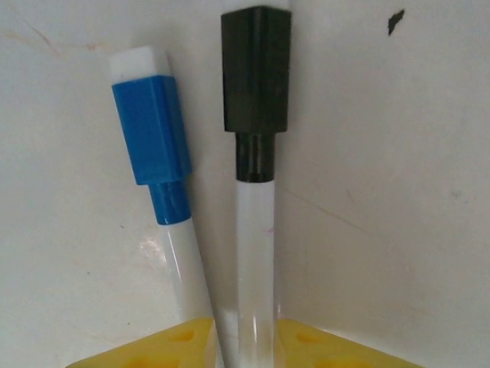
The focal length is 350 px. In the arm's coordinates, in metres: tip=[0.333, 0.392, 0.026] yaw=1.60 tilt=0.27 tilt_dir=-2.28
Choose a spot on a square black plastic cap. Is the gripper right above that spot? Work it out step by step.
Square black plastic cap: pixel (256, 71)
Spot straight below the gripper: (245, 334)
Error right in the image ≈ 0.003 m
Error up in the image ≈ 0.065 m
Image right, in the arm's axes = (cos(yaw), sin(yaw)) = (cos(1.60), sin(1.60)) = (-0.029, 1.000)
Image up, in the arm's axes = (-sin(yaw), cos(yaw)) = (-1.000, -0.029)
Move = error right × image right + error up × image up = 0.003 × (-0.029, 1.000) + 0.065 × (-1.000, -0.029) = (-0.065, 0.001) m
Target = tip + move = (0.333, 0.392) + (-0.065, 0.001) = (0.268, 0.393) m
Length of the move = √((-0.065)² + 0.001²) = 0.065 m
Lined up (within 0.02 m)? 0.065 ≥ 0.02, so no
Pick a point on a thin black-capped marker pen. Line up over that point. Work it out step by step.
Thin black-capped marker pen: pixel (255, 280)
Spot straight below the gripper: (245, 334)
Error right in the image ≈ 0.002 m
Error up in the image ≈ 0.017 m
Image right, in the arm's axes = (cos(yaw), sin(yaw)) = (cos(1.60), sin(1.60)) = (-0.029, 1.000)
Image up, in the arm's axes = (-sin(yaw), cos(yaw)) = (-1.000, -0.029)
Move = error right × image right + error up × image up = 0.002 × (-0.029, 1.000) + 0.017 × (-1.000, -0.029) = (-0.017, 0.002) m
Target = tip + move = (0.333, 0.392) + (-0.017, 0.002) = (0.316, 0.394) m
Length of the move = √((-0.017)² + 0.002²) = 0.017 m
Lined up already (within 0.02 m)? 0.017 < 0.02, so yes
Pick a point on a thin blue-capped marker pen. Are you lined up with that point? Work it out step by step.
Thin blue-capped marker pen: pixel (184, 263)
Spot straight below the gripper: (245, 334)
Error right in the image ≈ -0.017 m
Error up in the image ≈ 0.018 m
Image right, in the arm's axes = (cos(yaw), sin(yaw)) = (cos(1.60), sin(1.60)) = (-0.029, 1.000)
Image up, in the arm's axes = (-sin(yaw), cos(yaw)) = (-1.000, -0.029)
Move = error right × image right + error up × image up = -0.017 × (-0.029, 1.000) + 0.018 × (-1.000, -0.029) = (-0.018, -0.018) m
Target = tip + move = (0.333, 0.392) + (-0.018, -0.018) = (0.315, 0.374) m
Length of the move = √((-0.018)² + (-0.018)²) = 0.025 m
Lined up (within 0.02 m)? 0.025 ≥ 0.02, so no
